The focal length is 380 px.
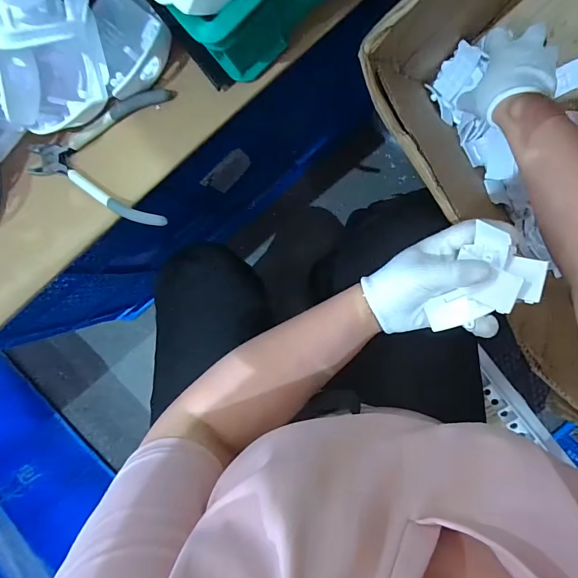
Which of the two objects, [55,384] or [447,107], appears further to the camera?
[55,384]

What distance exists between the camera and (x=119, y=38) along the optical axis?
13.57 inches

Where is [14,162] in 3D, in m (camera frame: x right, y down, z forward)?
(-0.259, -0.121, 0.376)

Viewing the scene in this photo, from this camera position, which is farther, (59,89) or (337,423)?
(59,89)

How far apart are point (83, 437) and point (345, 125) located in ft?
3.16

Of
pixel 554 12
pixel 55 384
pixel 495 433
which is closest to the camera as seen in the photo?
pixel 495 433

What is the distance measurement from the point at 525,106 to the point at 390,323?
26.4 centimetres

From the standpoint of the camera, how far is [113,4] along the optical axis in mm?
338

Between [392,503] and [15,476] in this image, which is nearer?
[392,503]

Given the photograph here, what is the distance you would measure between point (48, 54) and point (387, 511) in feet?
1.44

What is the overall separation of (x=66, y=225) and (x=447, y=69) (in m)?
0.50

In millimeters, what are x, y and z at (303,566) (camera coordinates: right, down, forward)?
(8, 134, 184)

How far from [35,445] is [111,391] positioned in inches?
6.96

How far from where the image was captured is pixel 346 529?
207 mm

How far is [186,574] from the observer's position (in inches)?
7.39

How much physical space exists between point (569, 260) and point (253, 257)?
64.9 cm

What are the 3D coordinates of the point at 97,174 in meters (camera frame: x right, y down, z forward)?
(-0.178, -0.108, 0.365)

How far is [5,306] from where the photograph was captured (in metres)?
0.39

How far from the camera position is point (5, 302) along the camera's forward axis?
0.39 meters

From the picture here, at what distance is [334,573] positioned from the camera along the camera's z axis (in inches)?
7.27

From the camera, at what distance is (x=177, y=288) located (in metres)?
0.55

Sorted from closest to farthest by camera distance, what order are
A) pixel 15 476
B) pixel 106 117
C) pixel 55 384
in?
pixel 106 117 → pixel 15 476 → pixel 55 384

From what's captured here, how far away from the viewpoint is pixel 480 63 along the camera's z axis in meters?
0.45
